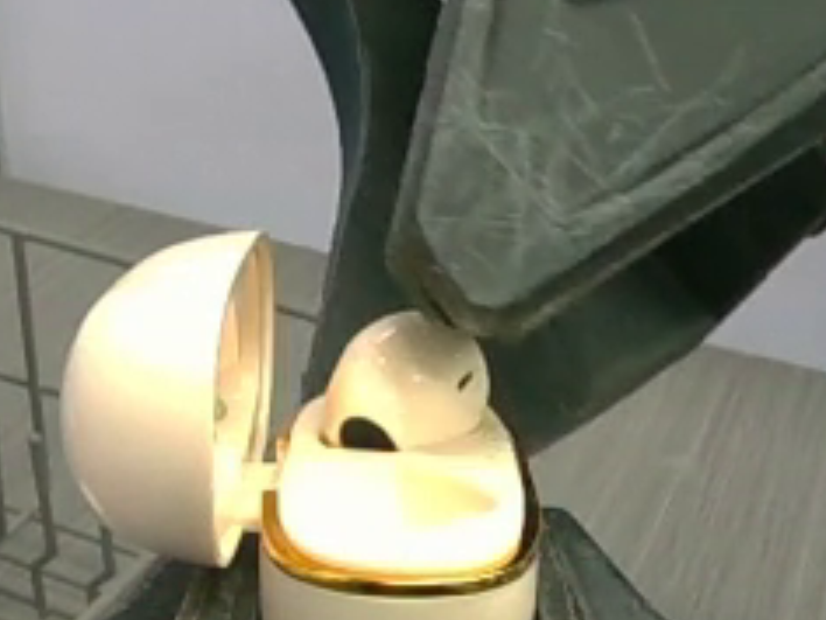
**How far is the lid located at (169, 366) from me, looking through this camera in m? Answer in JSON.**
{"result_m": 0.098}

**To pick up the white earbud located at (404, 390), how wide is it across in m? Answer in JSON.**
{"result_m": 0.014}

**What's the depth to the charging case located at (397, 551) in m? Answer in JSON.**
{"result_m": 0.105}

